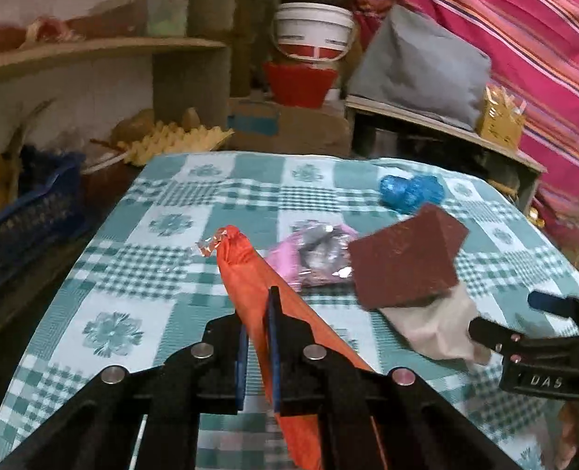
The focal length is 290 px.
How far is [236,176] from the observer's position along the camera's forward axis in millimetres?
408

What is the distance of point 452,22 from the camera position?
808 mm

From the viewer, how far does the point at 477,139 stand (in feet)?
2.374

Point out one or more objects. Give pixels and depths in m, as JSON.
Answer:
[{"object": "orange bag", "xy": [258, 283], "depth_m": 0.115}, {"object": "pink-silver foil wrapper", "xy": [314, 255], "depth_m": 0.243}]

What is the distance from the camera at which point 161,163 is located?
0.429m

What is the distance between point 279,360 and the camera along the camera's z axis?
77 mm

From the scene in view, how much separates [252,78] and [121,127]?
577 mm

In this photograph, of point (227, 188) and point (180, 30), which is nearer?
point (227, 188)

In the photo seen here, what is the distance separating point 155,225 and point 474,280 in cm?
36.7

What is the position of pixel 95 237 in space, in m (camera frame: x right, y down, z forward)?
(-0.212, 0.004, 0.264)

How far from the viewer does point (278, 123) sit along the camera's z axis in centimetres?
77.1

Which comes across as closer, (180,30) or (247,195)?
(247,195)

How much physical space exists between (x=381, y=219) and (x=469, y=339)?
8.22 inches

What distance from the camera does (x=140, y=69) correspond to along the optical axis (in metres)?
0.667

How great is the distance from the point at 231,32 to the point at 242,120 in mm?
266

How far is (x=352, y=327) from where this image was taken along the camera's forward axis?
217mm

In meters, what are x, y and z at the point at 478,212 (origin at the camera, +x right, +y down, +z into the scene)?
(0.334, -0.035, 0.423)

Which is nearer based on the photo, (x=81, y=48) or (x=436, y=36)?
(x=81, y=48)
